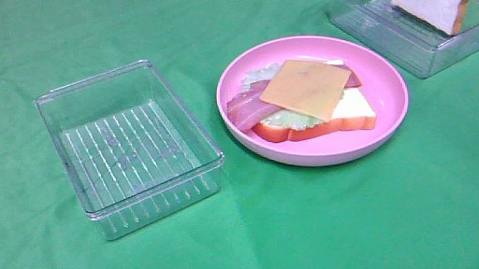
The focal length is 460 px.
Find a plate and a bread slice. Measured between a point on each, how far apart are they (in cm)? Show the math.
Plate: pixel (384, 88), depth ≈ 53.6 cm
Bread slice: pixel (440, 4), depth ≈ 61.5 cm
Offset across the image ≈ 16.0 cm
Depth offset = 61.5 - 53.6 = 7.9 cm
Total distance = √(offset across the image² + depth offset²) = √(16.0² + 7.9²) = 17.8 cm
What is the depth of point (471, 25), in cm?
61.6
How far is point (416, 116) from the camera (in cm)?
52.7
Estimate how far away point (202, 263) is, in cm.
41.0
